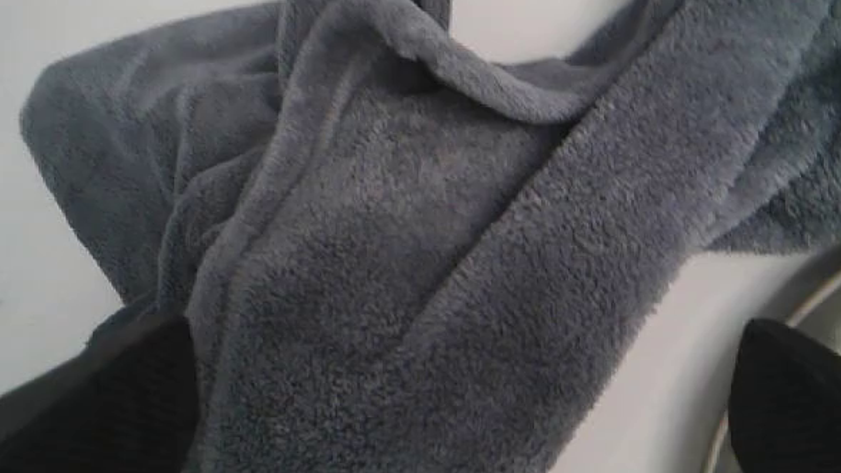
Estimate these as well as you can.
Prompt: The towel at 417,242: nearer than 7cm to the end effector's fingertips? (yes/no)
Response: no

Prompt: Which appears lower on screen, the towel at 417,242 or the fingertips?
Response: the fingertips

